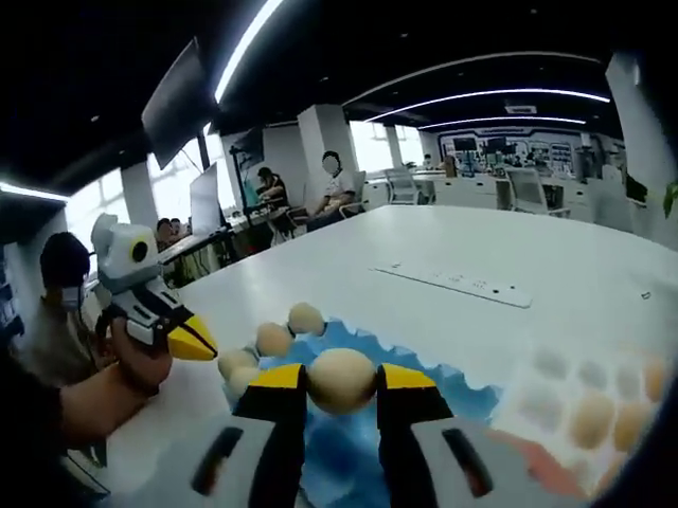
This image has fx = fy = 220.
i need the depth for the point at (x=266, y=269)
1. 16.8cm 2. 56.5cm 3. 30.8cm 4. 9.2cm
2
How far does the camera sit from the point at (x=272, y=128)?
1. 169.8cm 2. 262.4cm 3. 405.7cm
3
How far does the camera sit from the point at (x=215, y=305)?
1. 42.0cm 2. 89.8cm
1
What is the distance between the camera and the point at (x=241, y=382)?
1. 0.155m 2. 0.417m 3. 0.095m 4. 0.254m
1
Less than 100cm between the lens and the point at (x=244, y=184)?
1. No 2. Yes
1
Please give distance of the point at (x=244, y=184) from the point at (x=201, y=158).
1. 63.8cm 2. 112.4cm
2
